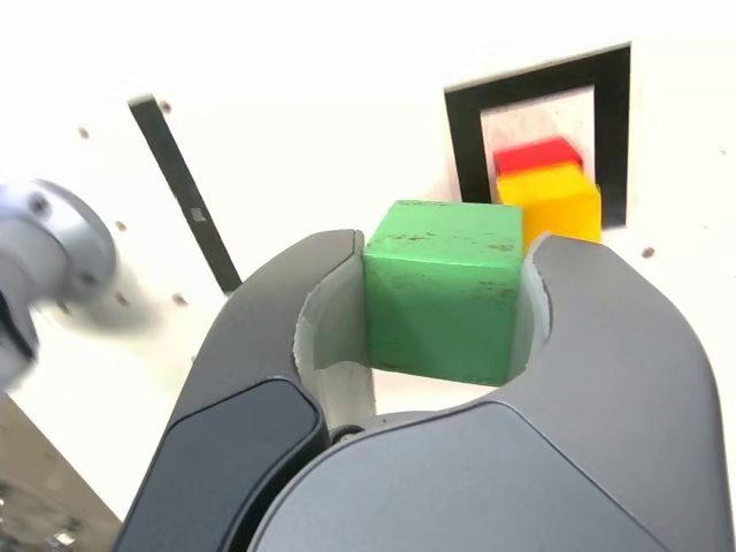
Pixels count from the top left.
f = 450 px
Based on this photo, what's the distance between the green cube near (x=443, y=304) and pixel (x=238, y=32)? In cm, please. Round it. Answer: 22 centimetres.
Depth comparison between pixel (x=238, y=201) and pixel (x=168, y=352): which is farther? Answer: Pixel (x=168, y=352).
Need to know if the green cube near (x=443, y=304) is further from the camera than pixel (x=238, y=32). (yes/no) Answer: No.
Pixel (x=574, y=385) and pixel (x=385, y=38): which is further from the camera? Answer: Pixel (x=385, y=38).
